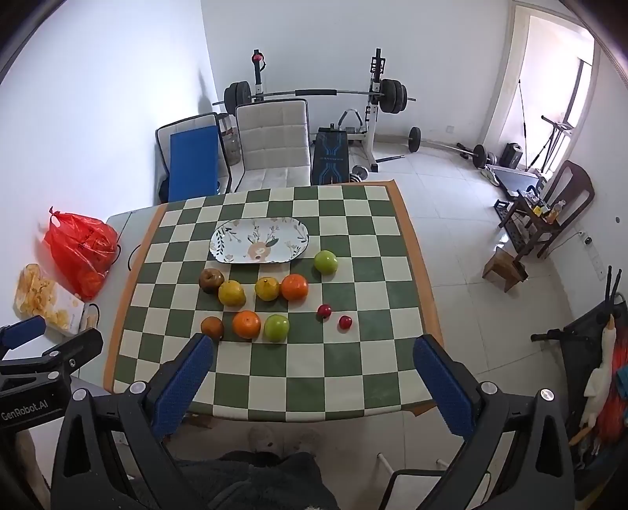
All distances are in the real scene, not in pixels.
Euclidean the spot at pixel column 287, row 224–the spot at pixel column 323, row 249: 0.124m.
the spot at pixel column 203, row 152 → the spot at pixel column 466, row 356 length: 1.838m.
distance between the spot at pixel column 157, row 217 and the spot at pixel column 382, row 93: 1.884m.
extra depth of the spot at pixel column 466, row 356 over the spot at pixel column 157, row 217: 0.374m.
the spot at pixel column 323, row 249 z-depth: 0.637m.
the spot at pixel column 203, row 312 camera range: 0.544m.
